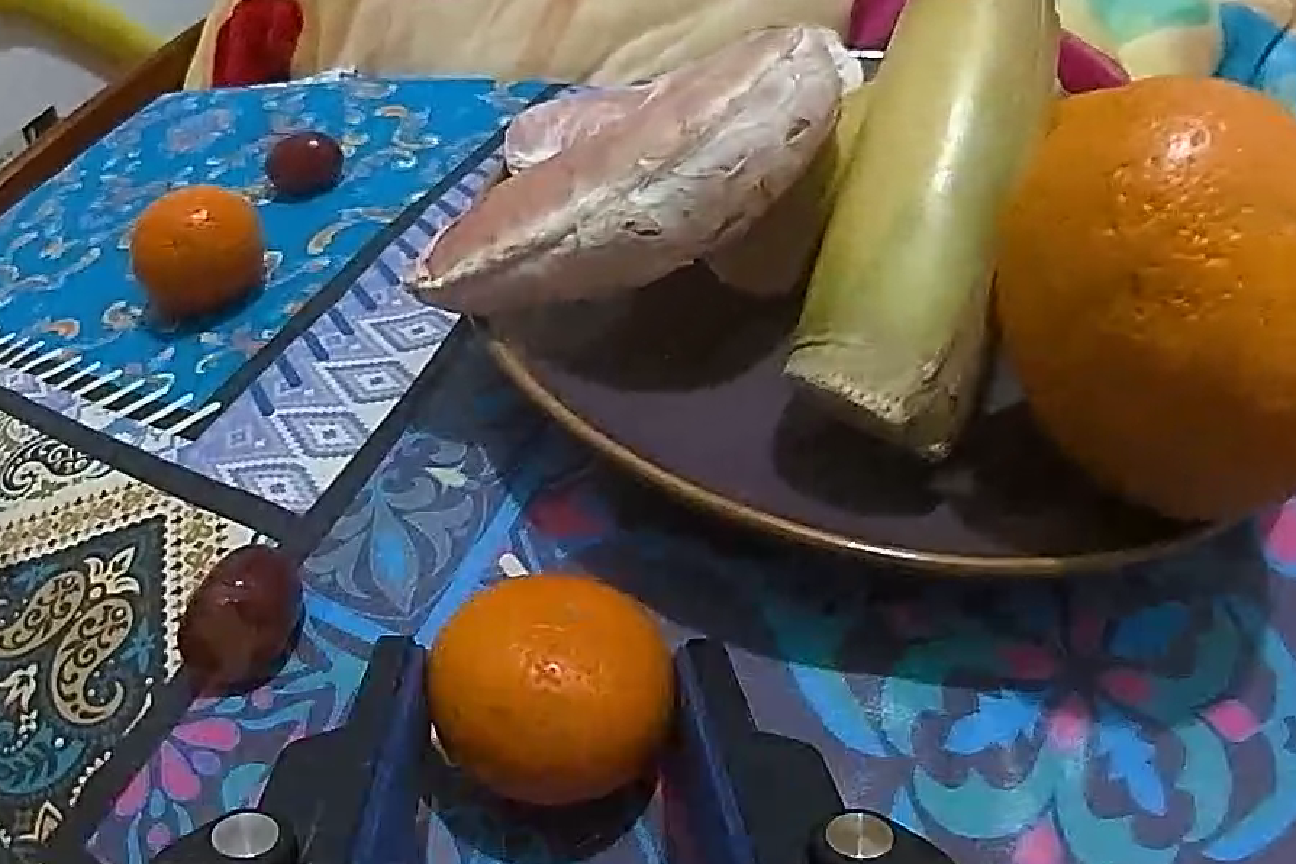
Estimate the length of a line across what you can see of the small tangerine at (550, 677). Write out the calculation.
True size ≈ 3.1 cm
Opposite edges: (550, 574), (550, 808)
Size in pixels = 808 − 574 = 234 px
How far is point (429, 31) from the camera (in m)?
0.511
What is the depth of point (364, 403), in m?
0.192
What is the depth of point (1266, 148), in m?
0.087
